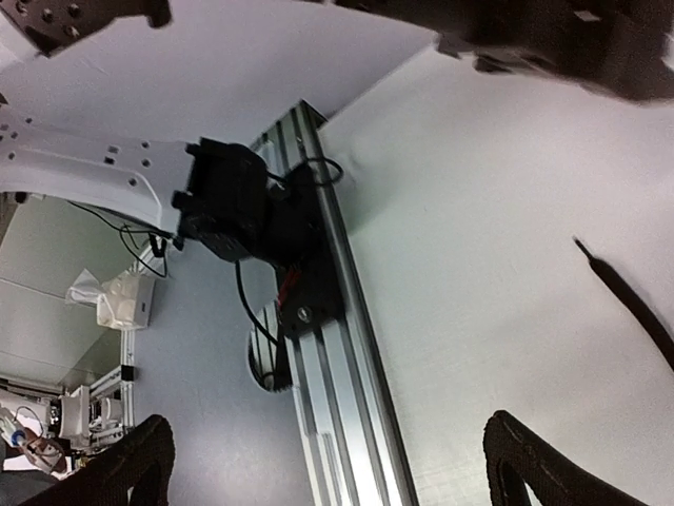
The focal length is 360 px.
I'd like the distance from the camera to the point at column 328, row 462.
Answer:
Looks like 278 millimeters.
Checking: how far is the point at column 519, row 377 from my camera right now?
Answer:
220 millimeters or so.
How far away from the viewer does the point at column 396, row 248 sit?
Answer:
The camera is 325 millimeters from the point at column 396, row 248.
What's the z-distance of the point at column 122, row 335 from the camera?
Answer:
It's roughly 683 millimeters from the lens.
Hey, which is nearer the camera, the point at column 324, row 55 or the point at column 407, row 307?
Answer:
That's the point at column 407, row 307.
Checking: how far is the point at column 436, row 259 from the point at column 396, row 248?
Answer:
I'd say 43 millimeters.
